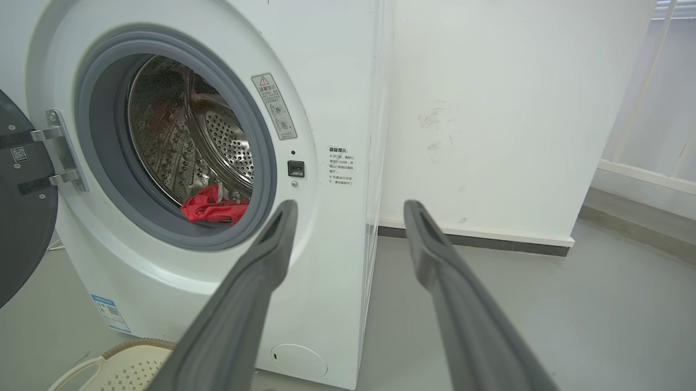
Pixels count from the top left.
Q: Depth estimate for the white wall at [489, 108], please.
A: About 80.9 centimeters
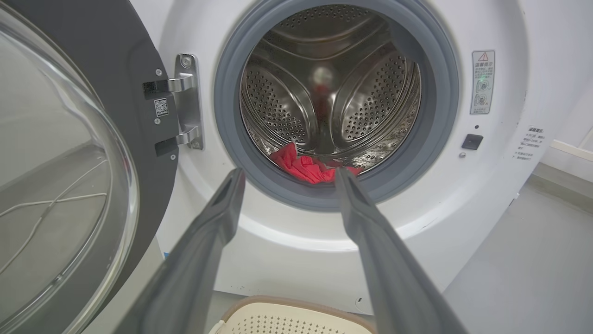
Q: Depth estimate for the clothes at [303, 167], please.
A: About 43.4 centimeters
